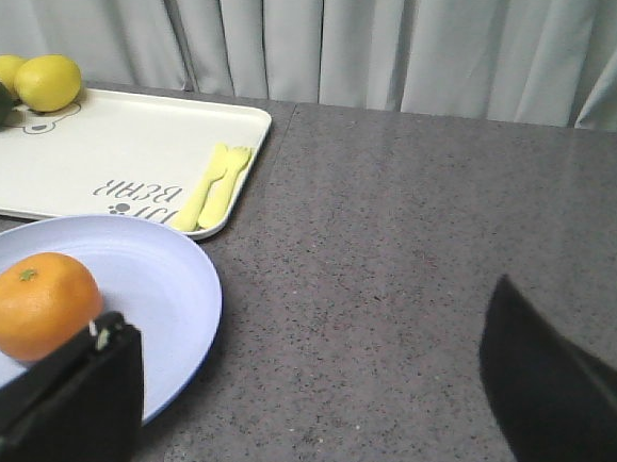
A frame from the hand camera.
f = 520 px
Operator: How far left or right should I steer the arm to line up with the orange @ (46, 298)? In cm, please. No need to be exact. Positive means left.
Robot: 17
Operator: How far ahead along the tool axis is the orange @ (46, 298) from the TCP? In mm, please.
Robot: 197
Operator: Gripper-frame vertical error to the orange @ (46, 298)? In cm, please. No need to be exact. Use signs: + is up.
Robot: -11
